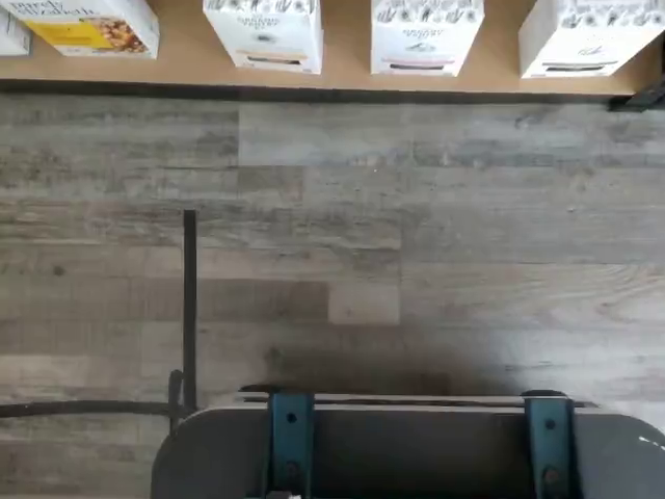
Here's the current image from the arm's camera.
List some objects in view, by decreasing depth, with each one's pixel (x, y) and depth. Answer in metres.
1. brown shelf: [191, 53], 0.882 m
2. white cardboard box: [74, 27], 0.776 m
3. white cardboard box: [266, 34], 0.750 m
4. white cardboard box: [435, 37], 0.730 m
5. white cardboard box: [558, 37], 0.718 m

